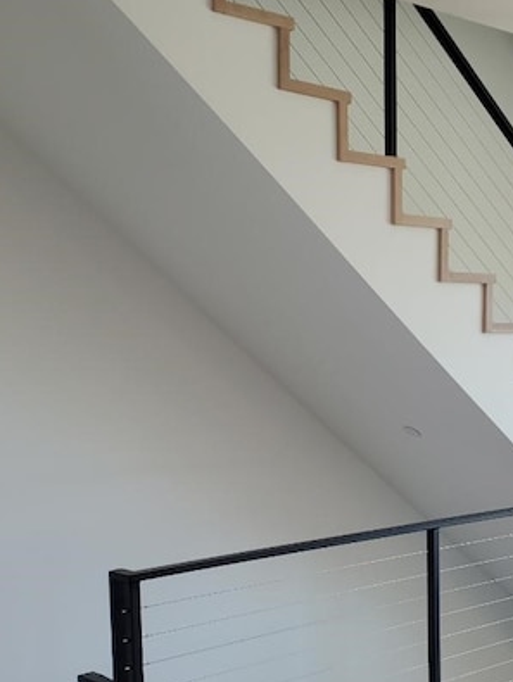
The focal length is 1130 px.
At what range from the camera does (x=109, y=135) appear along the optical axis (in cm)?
373

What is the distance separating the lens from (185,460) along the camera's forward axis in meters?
4.60

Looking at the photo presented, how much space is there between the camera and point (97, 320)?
14.3ft

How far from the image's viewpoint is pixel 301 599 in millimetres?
4939

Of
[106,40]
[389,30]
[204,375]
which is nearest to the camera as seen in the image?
[106,40]

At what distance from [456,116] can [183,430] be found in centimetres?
212

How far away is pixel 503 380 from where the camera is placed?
162 inches

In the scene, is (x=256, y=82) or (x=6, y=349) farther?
(x=6, y=349)

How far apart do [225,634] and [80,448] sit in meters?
1.06

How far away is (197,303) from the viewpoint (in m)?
4.59

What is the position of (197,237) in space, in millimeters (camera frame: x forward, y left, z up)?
(4046, 200, 354)

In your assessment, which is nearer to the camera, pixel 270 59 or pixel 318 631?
pixel 270 59

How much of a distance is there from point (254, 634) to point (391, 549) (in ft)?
2.92

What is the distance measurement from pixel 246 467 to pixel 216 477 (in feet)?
0.52

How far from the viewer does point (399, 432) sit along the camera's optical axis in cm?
465

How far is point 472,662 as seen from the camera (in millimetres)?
5616

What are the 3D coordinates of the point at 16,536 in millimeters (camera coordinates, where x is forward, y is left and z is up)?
(4102, 861, -704)

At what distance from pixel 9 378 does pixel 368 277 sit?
1357 mm

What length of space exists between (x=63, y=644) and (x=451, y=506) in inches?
76.2

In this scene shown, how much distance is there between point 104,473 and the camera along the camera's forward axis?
4348 millimetres

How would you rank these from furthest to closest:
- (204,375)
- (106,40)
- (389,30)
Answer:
(204,375) → (389,30) → (106,40)

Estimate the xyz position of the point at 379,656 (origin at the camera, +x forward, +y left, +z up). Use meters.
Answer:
(5.24, -0.58, -1.50)
